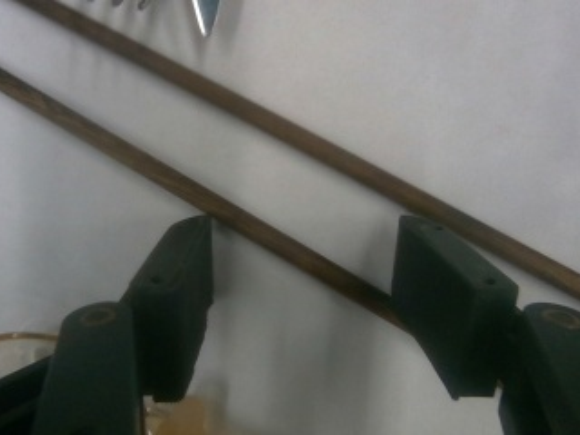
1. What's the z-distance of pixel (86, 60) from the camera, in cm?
10 cm.
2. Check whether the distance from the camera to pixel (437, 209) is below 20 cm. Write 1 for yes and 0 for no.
1
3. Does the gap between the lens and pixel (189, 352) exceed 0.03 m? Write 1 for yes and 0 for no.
1
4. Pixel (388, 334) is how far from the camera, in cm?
11 cm.
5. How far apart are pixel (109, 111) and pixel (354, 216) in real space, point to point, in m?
0.07 m.
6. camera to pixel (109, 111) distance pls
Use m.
0.10 m.
